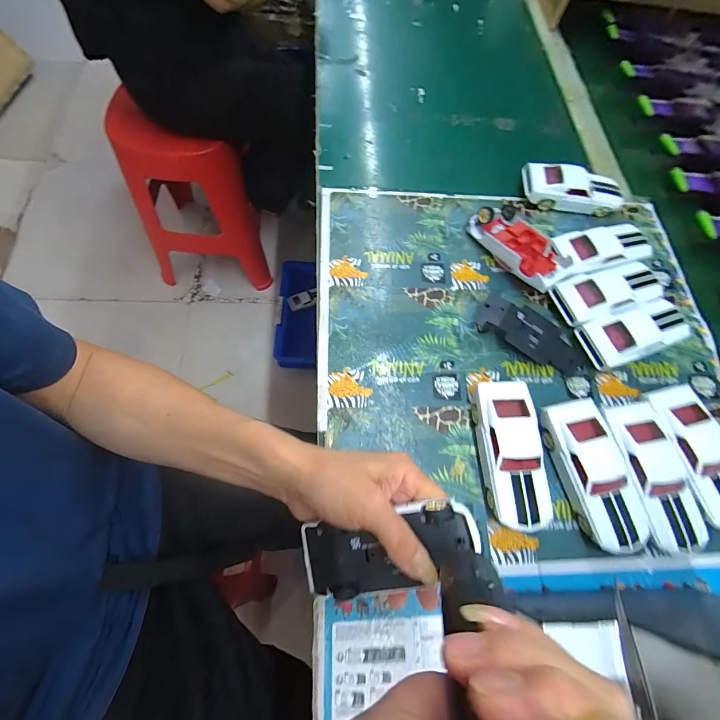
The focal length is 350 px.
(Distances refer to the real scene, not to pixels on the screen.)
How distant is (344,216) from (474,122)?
26.7 centimetres

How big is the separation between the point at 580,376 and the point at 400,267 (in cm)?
23.2

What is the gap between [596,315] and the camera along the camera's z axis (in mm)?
370

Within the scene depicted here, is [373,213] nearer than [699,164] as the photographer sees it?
Yes

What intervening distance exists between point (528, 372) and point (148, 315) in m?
1.195

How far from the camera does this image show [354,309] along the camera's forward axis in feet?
1.259

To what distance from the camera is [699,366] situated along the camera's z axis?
388 millimetres

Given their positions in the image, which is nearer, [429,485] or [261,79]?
[429,485]

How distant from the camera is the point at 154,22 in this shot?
0.645 metres

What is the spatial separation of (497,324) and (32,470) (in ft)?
1.415

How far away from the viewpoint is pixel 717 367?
1.285 feet

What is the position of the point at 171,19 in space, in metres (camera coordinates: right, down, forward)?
(-0.351, -0.632, 0.643)

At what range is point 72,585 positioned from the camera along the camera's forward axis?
11.79 inches

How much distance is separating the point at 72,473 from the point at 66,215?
5.217ft

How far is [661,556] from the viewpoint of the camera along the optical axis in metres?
0.314

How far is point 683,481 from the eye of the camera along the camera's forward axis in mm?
311

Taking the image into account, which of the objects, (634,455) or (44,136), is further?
(44,136)

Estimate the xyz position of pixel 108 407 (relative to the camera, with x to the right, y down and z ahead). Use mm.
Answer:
(-222, 42, 306)

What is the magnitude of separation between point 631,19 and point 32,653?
112.7 cm

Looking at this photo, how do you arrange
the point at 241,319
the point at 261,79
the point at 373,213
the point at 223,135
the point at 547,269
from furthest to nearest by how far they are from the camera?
the point at 241,319
the point at 223,135
the point at 261,79
the point at 373,213
the point at 547,269

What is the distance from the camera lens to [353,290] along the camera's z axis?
39.3 cm

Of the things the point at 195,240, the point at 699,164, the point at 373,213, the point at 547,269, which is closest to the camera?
the point at 547,269

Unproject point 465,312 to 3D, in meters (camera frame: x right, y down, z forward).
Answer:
(0.120, -0.054, 0.392)
